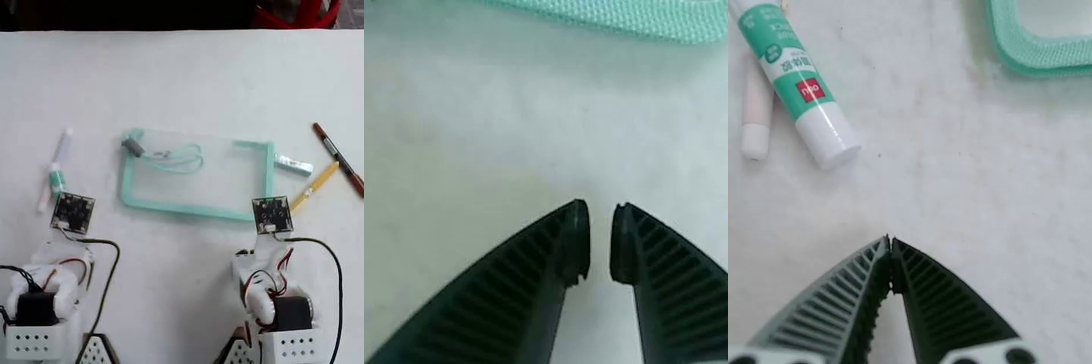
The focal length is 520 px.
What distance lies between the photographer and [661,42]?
16.2 cm

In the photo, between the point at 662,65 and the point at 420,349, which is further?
the point at 662,65

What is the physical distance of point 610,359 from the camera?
163mm

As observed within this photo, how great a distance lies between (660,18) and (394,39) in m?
0.083

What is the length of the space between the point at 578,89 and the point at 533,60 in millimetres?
17

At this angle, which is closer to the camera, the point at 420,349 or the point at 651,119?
the point at 420,349

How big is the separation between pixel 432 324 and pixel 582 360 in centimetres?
8.0

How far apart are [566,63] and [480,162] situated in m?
0.041

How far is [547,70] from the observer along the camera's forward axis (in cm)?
16.6

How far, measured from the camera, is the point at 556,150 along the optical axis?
0.544 ft

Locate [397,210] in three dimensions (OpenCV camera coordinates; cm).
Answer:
(-4.5, 0.8, 17.0)

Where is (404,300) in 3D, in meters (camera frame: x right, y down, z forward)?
(-0.042, 0.036, 0.169)

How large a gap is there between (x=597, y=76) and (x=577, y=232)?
0.200 ft

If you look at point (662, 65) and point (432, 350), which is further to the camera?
point (662, 65)

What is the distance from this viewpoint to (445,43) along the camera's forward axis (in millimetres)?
169

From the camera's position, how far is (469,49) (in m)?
0.169

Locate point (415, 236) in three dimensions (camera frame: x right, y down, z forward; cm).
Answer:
(-3.9, 1.7, 16.9)

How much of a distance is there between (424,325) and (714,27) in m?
0.113

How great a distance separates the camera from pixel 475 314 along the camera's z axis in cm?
9.9

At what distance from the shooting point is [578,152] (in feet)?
0.542

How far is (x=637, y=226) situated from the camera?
0.126 metres
